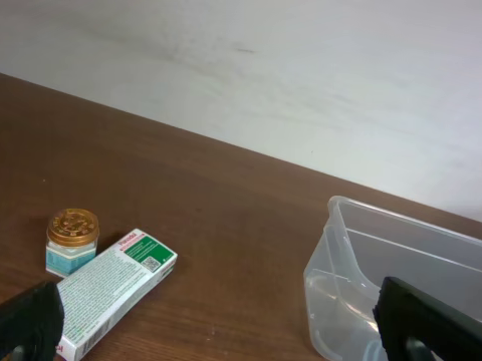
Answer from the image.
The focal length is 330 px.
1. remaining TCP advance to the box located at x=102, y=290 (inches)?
4.5in
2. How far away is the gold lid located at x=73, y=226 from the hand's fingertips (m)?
0.209m
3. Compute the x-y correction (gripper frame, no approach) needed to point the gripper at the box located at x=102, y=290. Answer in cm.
left by 9.1cm, down by 11.2cm
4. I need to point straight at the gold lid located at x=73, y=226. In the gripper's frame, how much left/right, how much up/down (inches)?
left by 4.8in, down by 3.1in
